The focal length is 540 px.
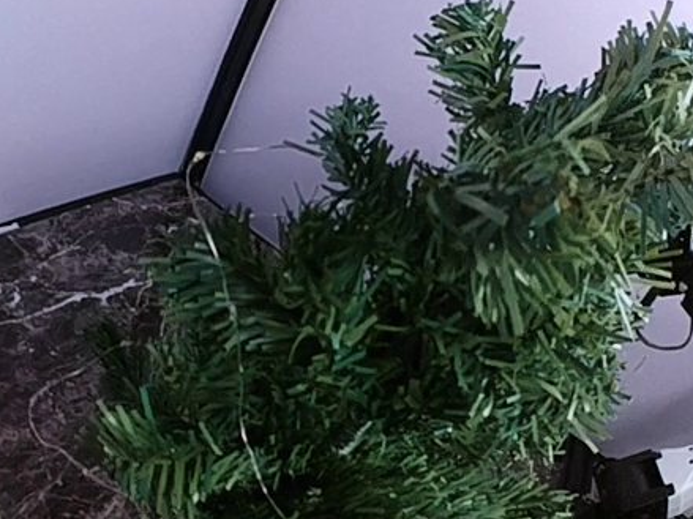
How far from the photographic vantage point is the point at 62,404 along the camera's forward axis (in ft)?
1.38

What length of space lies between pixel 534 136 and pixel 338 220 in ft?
0.20

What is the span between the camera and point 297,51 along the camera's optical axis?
753 millimetres

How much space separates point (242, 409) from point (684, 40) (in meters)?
0.18

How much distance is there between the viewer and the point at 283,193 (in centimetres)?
83.7

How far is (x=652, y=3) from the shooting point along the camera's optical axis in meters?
0.52

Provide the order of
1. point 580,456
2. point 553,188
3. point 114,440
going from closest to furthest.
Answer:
point 553,188 → point 114,440 → point 580,456

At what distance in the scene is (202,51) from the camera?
0.72 metres

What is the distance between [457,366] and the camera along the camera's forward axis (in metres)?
0.16

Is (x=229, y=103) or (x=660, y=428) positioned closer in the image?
(x=660, y=428)

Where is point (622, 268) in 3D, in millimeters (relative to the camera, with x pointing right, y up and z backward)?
(72, -2, -129)

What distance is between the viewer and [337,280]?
0.497ft

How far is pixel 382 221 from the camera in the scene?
0.557 feet

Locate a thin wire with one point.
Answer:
(201, 221)

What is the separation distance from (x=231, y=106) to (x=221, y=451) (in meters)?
0.74

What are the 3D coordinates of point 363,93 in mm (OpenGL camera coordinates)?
(25, 230, -731)

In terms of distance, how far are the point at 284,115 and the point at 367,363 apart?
67.9cm

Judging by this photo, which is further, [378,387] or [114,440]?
[378,387]
